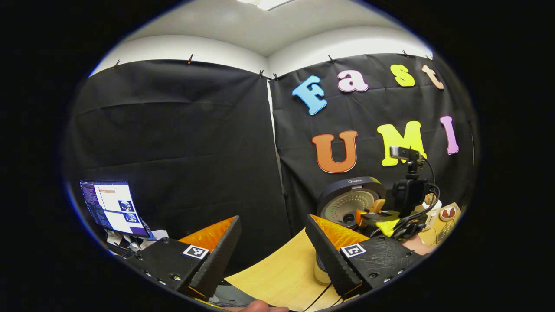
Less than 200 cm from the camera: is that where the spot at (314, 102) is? yes
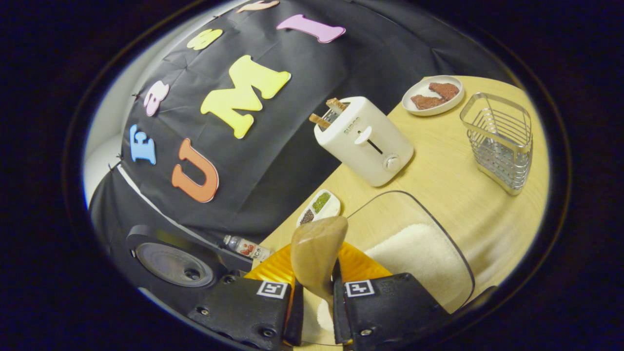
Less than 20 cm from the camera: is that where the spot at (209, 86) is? no
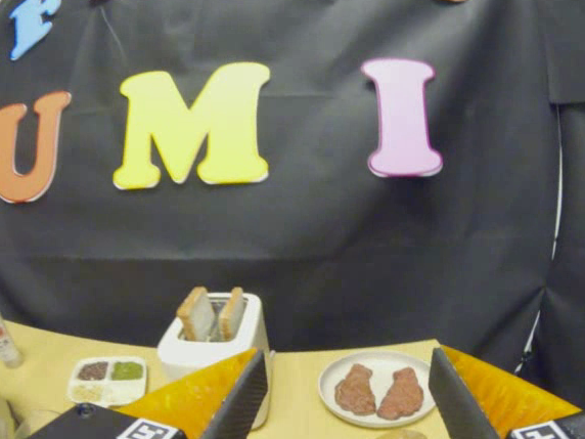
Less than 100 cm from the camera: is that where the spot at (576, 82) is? yes
